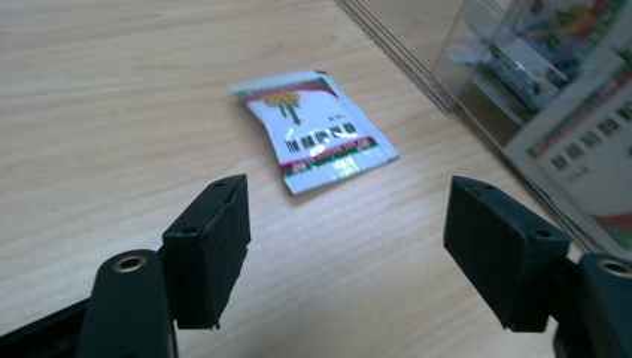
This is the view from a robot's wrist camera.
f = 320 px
What's the camera's distance to the point at x=362, y=191? Answer: The point at x=362, y=191 sits about 0.170 metres away.
What's the camera's distance to the sachet @ x=316, y=130? Answer: The sachet @ x=316, y=130 sits about 0.184 metres away.
Between the point at x=200, y=18 and the point at x=319, y=315, which is nearer the lens? Answer: It's the point at x=319, y=315.
